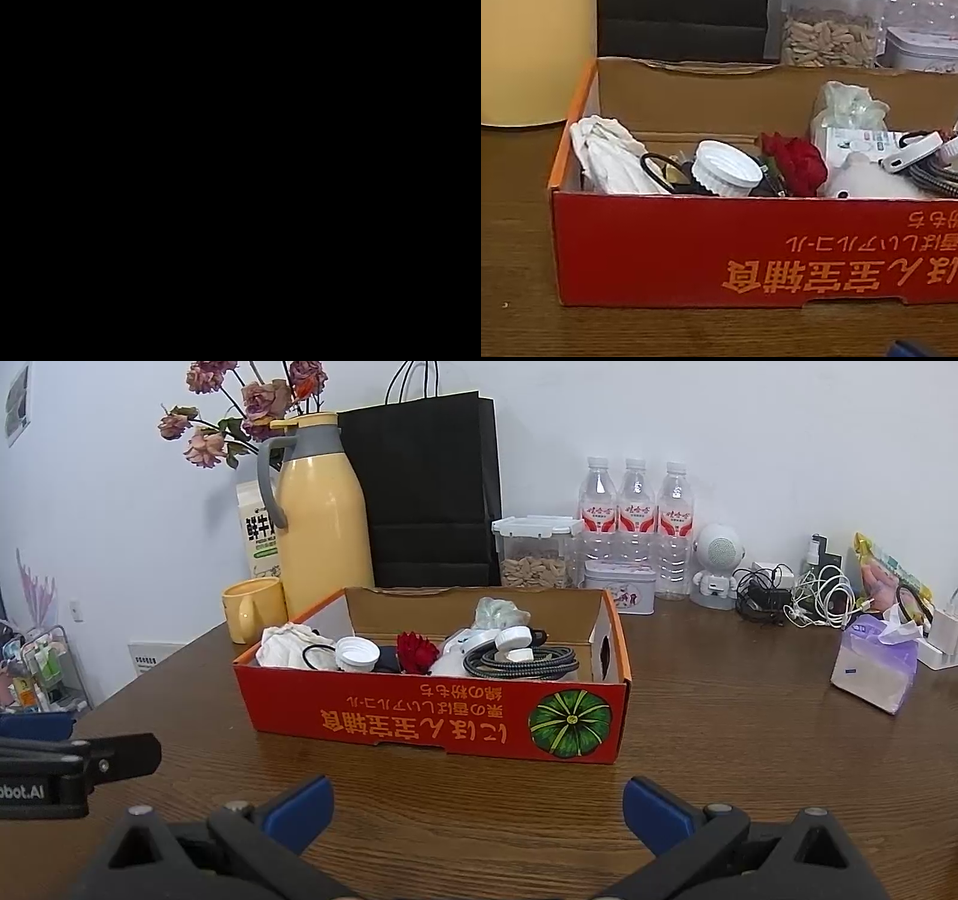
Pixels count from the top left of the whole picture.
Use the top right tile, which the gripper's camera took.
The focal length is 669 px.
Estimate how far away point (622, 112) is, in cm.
54.3
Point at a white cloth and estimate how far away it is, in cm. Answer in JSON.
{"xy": [607, 155], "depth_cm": 35.7}
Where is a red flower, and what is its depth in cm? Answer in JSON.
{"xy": [795, 160], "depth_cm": 41.4}
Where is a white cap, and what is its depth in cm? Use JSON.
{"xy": [728, 168], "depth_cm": 38.1}
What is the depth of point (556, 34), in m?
0.554
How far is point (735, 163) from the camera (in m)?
0.390
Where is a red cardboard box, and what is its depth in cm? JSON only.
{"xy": [821, 262], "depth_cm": 34.2}
